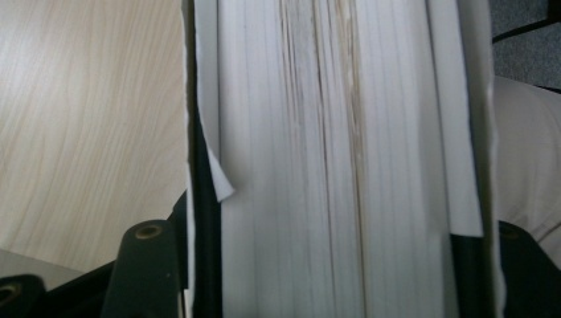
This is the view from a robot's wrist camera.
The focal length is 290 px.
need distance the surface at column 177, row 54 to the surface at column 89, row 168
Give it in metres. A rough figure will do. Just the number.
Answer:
0.14
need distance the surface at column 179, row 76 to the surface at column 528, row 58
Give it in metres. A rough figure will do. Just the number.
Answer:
1.17
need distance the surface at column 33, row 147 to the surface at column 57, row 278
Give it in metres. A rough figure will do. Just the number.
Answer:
0.13
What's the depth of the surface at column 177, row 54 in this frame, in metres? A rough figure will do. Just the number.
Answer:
0.29
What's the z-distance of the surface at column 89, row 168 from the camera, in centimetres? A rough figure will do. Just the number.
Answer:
27
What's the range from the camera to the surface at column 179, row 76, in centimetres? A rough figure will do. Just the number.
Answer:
28
